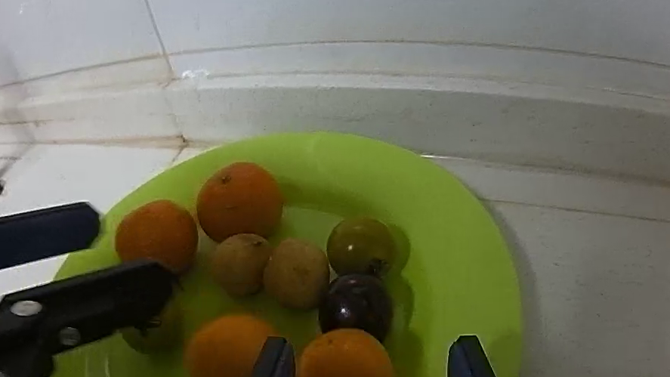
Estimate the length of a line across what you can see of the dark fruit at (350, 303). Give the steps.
Physical span ~ 2.5 cm
Edges: (322, 299), (392, 310)
Span in pixels = sqrt((392 - 322)**2 + (310 - 299)**2) = 71 px
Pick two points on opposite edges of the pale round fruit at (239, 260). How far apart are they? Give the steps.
Physical span ~ 2.6 cm
Edges: (230, 294), (247, 233)
Span in pixels = sqrt((247 - 230)**2 + (294 - 233)**2) = 63 px
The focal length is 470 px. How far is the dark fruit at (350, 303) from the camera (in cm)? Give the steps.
Depth = focal length * physical span / span in pixels = 470 * 2.5 / 71 = 16.5 cm
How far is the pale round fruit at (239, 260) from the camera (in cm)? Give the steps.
Depth = focal length * physical span / span in pixels = 470 * 2.6 / 63 = 19.4 cm
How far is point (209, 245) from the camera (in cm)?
22.0
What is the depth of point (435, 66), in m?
0.23
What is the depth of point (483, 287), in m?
0.17
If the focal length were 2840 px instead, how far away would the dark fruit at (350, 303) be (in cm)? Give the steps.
Depth = focal length * physical span / span in pixels = 2840 * 2.5 / 71 = 100.0 cm
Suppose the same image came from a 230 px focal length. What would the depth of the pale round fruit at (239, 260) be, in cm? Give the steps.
Depth = focal length * physical span / span in pixels = 230 * 2.6 / 63 = 9.5 cm
